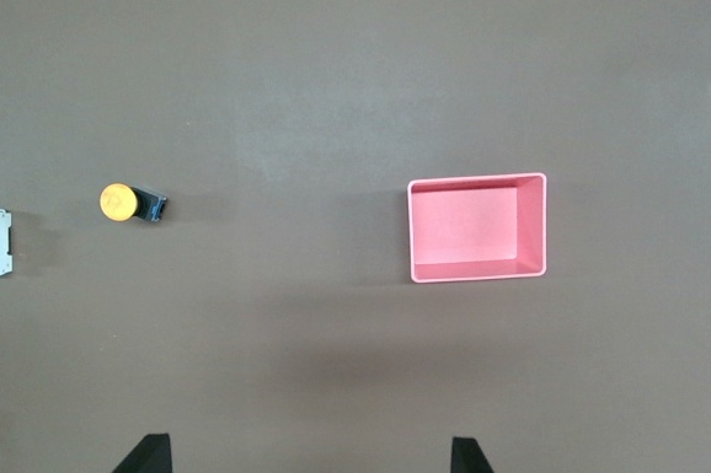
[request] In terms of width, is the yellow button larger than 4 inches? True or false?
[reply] false
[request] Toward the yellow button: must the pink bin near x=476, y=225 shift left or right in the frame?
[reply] left
